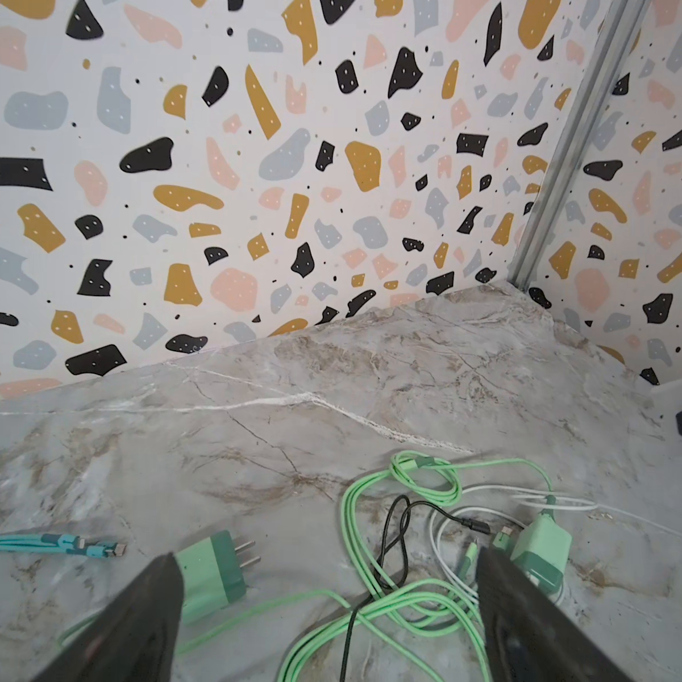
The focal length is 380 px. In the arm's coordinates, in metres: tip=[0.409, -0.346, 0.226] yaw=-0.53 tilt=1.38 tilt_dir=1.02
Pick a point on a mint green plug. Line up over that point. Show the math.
Mint green plug: at (544, 547)
Spot straight below the gripper: below the image
Offset right in the image ≈ 0.168 m
Offset up in the image ≈ 0.093 m
Image right, in the arm's axes = (cos(yaw), sin(yaw)) = (cos(-0.53), sin(-0.53)) = (0.863, -0.506)
Image up, in the arm's axes = (-sin(yaw), cos(yaw)) = (0.506, 0.863)
Move = offset right × image right + offset up × image up = 0.168 × (0.863, -0.506) + 0.093 × (0.506, 0.863) = (0.192, -0.005) m
Target = tip + move = (0.409, -0.346) + (0.192, -0.005) = (0.601, -0.351) m
Distance to move = √(0.192² + (-0.005)²) = 0.192 m
Lined up before moving (within 0.02 m)? 0.192 ≥ 0.02, so no
